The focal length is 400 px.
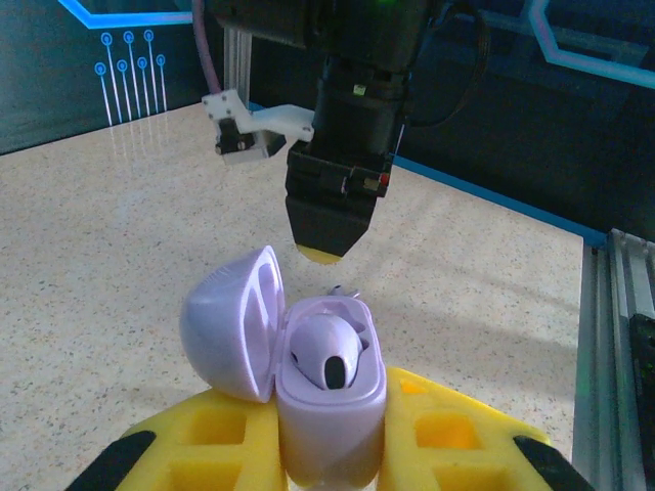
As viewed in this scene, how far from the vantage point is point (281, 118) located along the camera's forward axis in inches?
10.89

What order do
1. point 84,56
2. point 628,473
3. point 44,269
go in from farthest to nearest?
point 84,56, point 44,269, point 628,473

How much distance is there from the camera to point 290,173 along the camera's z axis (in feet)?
0.868

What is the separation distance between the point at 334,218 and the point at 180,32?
23.35 inches

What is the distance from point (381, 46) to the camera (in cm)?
22.7

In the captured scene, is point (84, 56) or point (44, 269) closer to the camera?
point (44, 269)

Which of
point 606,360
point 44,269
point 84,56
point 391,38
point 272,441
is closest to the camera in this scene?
point 272,441

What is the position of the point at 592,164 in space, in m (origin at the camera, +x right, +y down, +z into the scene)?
(0.391, -0.119, 0.583)

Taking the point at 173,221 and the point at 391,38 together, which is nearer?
the point at 391,38

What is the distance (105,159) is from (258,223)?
25.1 cm

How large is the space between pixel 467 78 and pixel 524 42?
89mm

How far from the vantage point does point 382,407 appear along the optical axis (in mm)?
68

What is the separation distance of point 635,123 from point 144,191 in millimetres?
657

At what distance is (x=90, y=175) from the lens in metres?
0.507

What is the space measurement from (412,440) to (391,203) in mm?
523

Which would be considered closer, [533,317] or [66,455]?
[66,455]

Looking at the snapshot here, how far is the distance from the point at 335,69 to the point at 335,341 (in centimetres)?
21.2

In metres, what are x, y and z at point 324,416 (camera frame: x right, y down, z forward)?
(0.000, 0.028, 0.065)

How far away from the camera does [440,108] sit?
65.8 centimetres

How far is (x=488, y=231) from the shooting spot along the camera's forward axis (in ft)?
1.800

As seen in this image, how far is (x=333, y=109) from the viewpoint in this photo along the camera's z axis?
253mm

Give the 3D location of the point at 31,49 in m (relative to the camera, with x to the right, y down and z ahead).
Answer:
(-0.375, -0.247, 0.499)

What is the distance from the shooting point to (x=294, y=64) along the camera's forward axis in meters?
0.756
